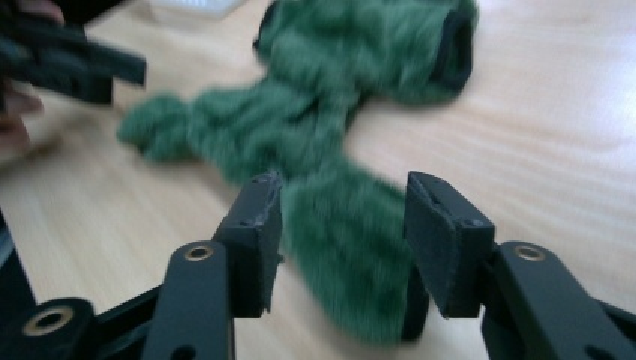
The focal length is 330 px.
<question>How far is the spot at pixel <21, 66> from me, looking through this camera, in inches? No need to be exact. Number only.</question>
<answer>8</answer>
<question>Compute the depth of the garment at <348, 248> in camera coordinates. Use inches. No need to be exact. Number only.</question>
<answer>5</answer>
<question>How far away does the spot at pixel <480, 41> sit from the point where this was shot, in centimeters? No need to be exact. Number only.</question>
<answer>23</answer>
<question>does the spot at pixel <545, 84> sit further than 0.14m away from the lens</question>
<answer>Yes</answer>
